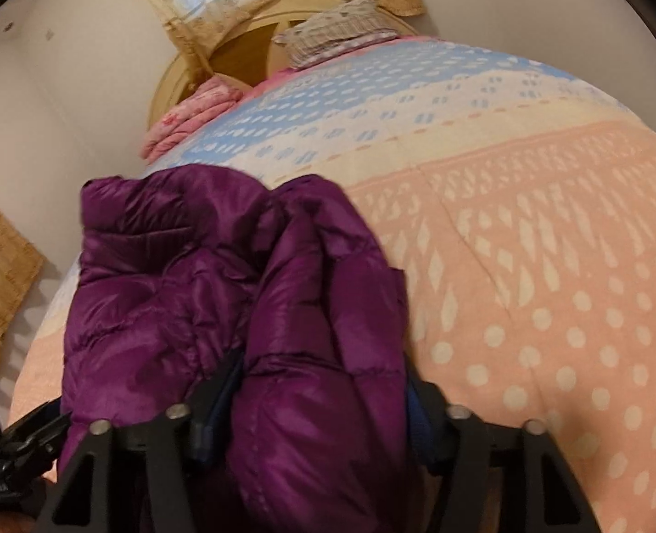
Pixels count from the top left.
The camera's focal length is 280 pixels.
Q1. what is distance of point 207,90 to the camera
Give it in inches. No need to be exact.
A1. ~45 inches

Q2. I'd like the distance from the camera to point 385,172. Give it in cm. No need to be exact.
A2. ~21 centimetres

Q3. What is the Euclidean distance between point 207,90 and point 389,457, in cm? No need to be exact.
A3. ~155 centimetres

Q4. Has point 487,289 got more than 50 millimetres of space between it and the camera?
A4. yes

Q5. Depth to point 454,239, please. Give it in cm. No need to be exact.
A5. ~14 centimetres

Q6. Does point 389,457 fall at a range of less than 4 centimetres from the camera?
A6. no

